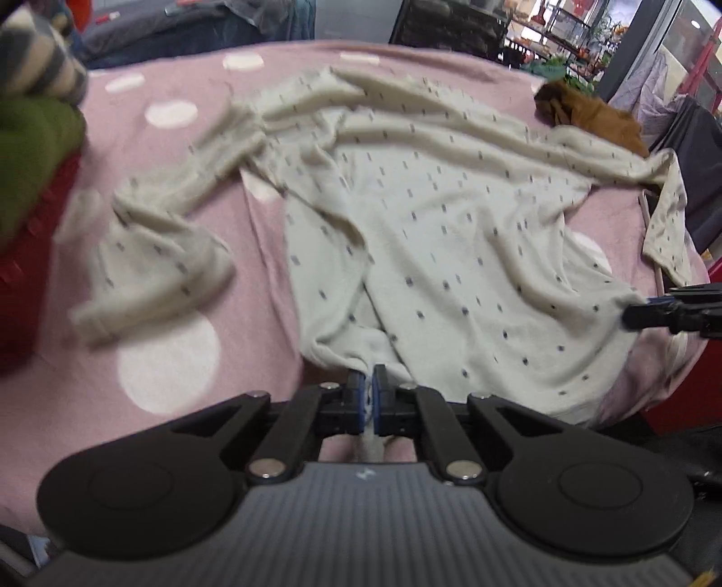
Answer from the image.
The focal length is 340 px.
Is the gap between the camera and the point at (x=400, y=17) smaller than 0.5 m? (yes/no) No.
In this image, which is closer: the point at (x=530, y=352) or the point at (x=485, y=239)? The point at (x=530, y=352).
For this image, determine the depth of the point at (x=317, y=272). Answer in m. About 0.217 m.
